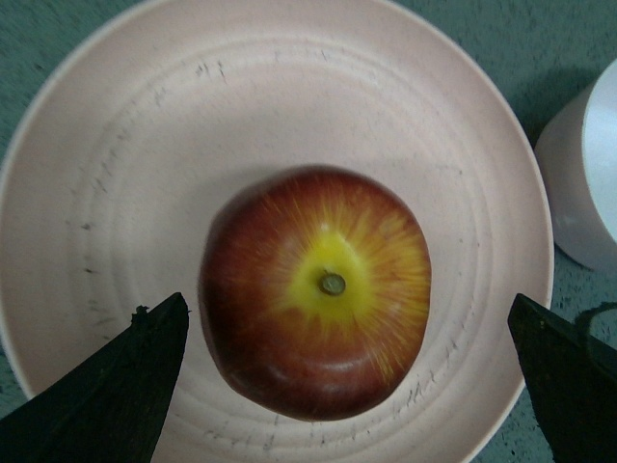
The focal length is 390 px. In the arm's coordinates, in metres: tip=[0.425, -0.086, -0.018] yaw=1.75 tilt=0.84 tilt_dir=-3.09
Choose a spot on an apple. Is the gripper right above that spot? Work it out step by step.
Apple: at (315, 272)
Spot straight below the gripper: (346, 307)
Gap right in the image ~ -0.009 m
Gap up in the image ~ 0.009 m
Image right, in the arm's axes = (cos(yaw), sin(yaw)) = (cos(1.75), sin(1.75)) = (-0.178, 0.984)
Image up, in the arm's axes = (-sin(yaw), cos(yaw)) = (-0.984, -0.178)
Move = gap right * image right + gap up * image up = -0.009 * (-0.178, 0.984) + 0.009 * (-0.984, -0.178) = (-0.007, -0.010) m
Goal = tip + move = (0.425, -0.086) + (-0.007, -0.010) = (0.418, -0.096) m
Length of the move = sqrt((-0.007)**2 + (-0.010)**2) = 0.012 m
Lined up (within 0.02 m)? 0.012 < 0.02, so yes
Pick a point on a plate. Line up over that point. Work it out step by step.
Plate: at (191, 98)
Spot straight below the gripper: (346, 307)
Gap right in the image ~ -0.057 m
Gap up in the image ~ 0.098 m
Image right, in the arm's axes = (cos(yaw), sin(yaw)) = (cos(1.75), sin(1.75)) = (-0.178, 0.984)
Image up, in the arm's axes = (-sin(yaw), cos(yaw)) = (-0.984, -0.178)
Move = gap right * image right + gap up * image up = -0.057 * (-0.178, 0.984) + 0.098 * (-0.984, -0.178) = (-0.086, -0.074) m
Goal = tip + move = (0.425, -0.086) + (-0.086, -0.074) = (0.339, -0.160) m
Length of the move = sqrt((-0.086)**2 + (-0.074)**2) = 0.113 m
Lined up before moving (within 0.02 m)? 0.113 >= 0.02, so no
